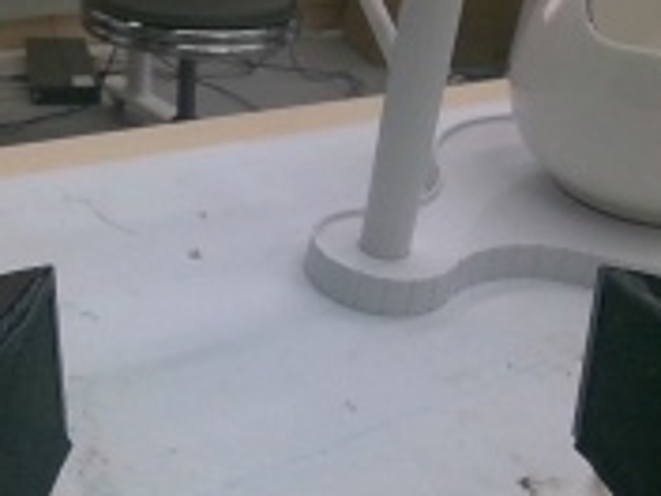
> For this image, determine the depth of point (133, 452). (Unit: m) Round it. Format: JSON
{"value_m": 0.22}
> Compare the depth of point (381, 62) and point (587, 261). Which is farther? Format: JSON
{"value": "point (381, 62)"}
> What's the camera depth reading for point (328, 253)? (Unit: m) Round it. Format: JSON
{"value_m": 0.31}
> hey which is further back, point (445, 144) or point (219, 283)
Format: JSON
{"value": "point (445, 144)"}
